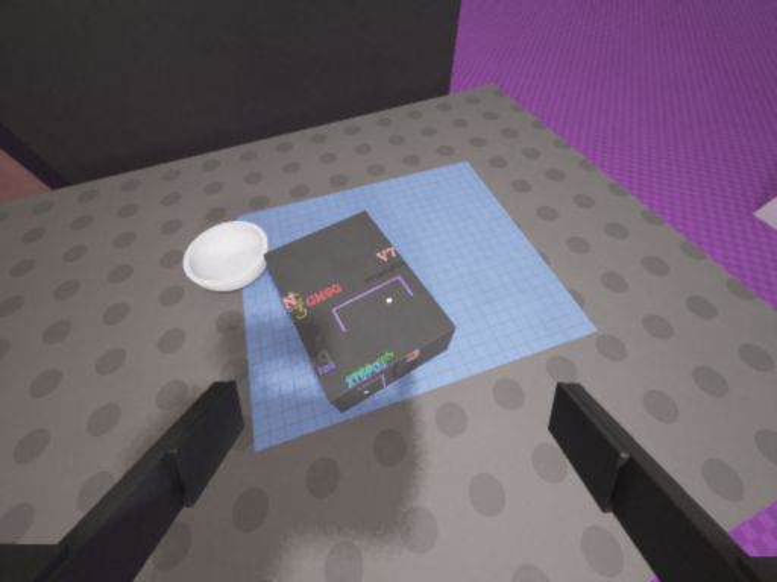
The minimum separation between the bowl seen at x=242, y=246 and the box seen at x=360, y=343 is 1.2 cm.
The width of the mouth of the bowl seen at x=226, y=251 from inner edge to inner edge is 7.3 cm.
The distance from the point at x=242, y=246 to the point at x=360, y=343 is 20.3 cm.
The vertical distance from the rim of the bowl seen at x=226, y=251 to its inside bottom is 2.7 cm.
